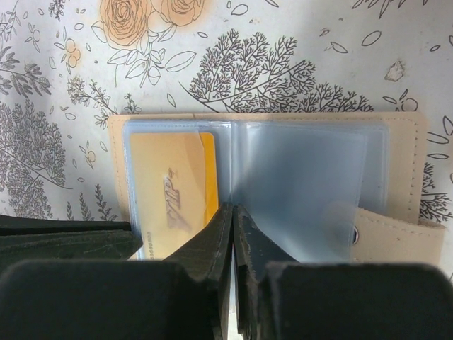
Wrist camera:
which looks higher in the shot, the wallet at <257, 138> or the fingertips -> The wallet at <257, 138> is higher in the shot.
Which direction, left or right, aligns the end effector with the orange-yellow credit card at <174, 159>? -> Going by the photo, left.
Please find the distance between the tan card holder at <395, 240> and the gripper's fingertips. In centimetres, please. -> I estimate 7.1 cm.
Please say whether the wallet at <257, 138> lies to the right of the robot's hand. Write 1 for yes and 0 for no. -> 1
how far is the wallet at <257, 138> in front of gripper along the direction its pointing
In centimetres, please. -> 2.2 cm or so.
